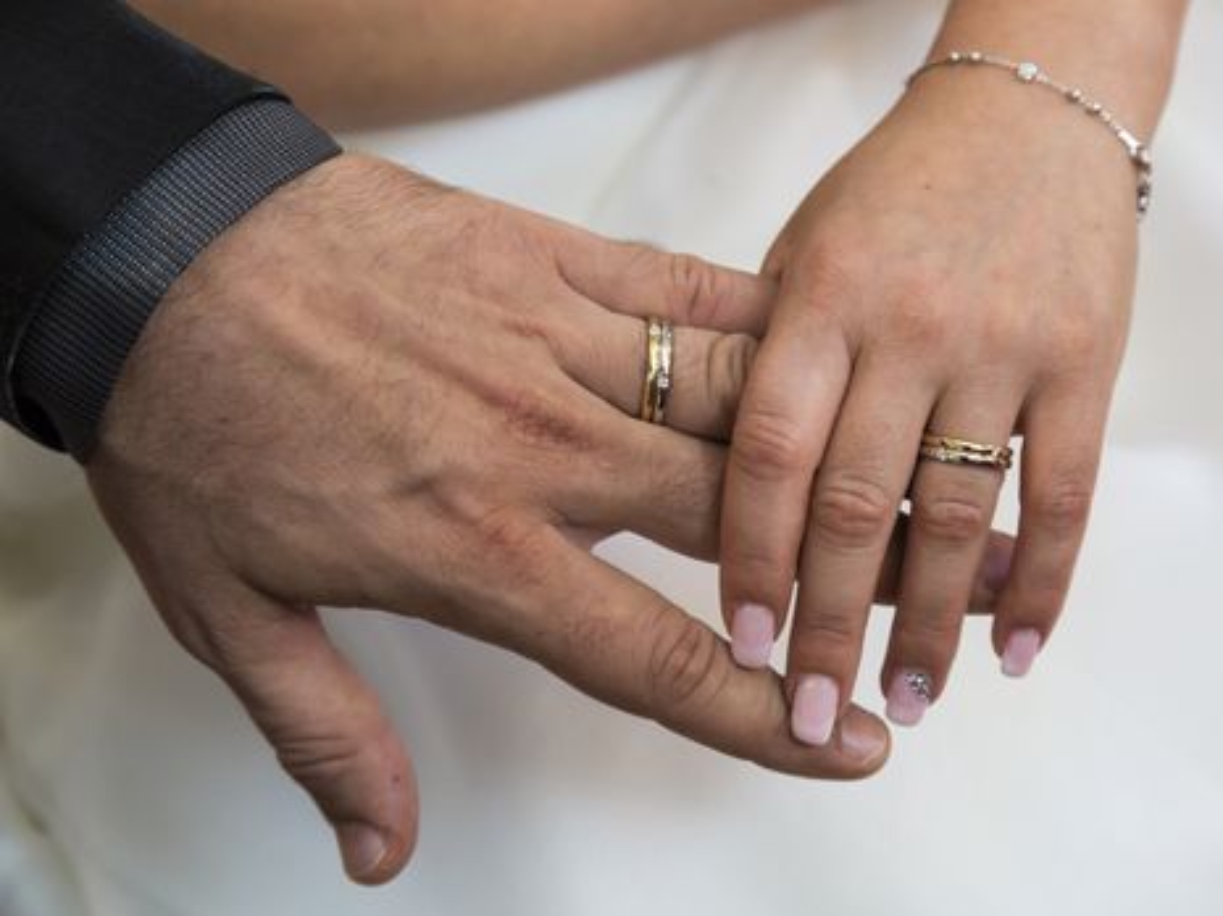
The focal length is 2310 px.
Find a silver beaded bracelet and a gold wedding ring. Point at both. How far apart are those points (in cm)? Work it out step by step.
Silver beaded bracelet: at (1069, 96), depth ≈ 54.9 cm
Gold wedding ring: at (658, 372), depth ≈ 50.1 cm
Difference across the image ≈ 11.8 cm
Depth difference = 54.9 - 50.1 = 4.8 cm
Total distance = √(difference across the image² + depth difference²) = √(11.8² + 4.8²) = 12.7 cm
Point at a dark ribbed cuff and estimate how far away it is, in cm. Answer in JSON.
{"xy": [148, 264], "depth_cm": 47.3}
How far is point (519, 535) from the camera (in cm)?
48.5
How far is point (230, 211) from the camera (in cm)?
48.2
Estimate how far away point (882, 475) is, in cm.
49.1
